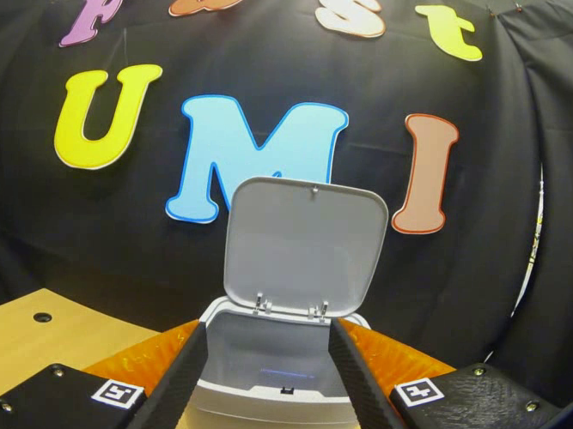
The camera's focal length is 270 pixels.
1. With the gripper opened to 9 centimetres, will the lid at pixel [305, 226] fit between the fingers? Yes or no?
No.
